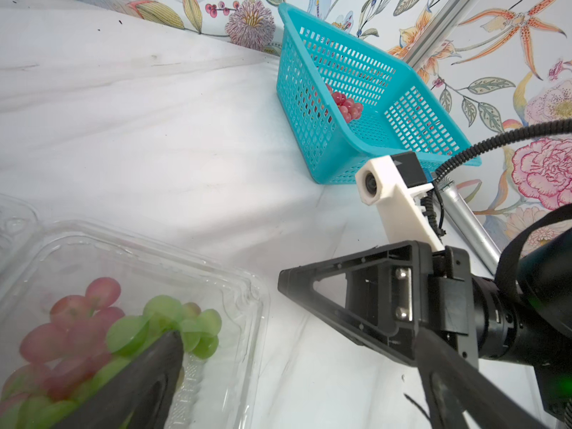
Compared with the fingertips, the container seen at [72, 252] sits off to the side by 165 millimeters left.
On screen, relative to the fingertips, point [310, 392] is lower.
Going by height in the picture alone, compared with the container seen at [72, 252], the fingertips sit lower.
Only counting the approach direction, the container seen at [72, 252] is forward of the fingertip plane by 80 millimeters.
